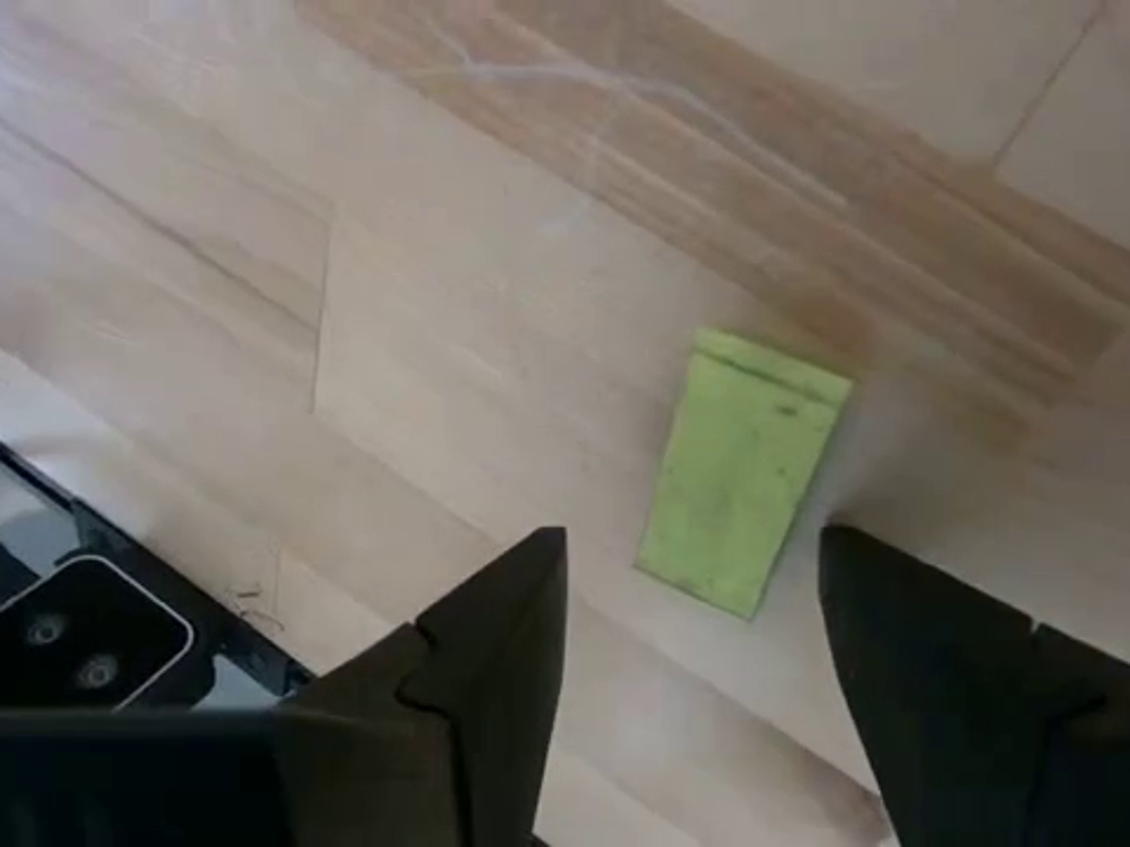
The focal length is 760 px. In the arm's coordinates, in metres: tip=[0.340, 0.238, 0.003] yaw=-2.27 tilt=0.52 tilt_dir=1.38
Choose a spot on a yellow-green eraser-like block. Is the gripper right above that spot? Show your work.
Yellow-green eraser-like block: at (761, 408)
Going straight down, the gripper lands at: (715, 520)
Error right in the picture: about 0.004 m
Error up in the picture: about 0.022 m
Picture right, in the arm's axes = (cos(yaw), sin(yaw)) = (cos(-2.27), sin(-2.27)) = (-0.644, -0.765)
Picture up, in the arm's axes = (-sin(yaw), cos(yaw)) = (0.765, -0.644)
Move = error right * picture right + error up * picture up = 0.004 * (-0.644, -0.765) + 0.022 * (0.765, -0.644) = (0.014, -0.017) m
Target = tip + move = (0.340, 0.238) + (0.014, -0.017) = (0.354, 0.221) m
Length of the move = sqrt(0.014^2 + (-0.017)^2) = 0.022 m
Lined up (within 0.02 m)? 0.022 >= 0.02, so no
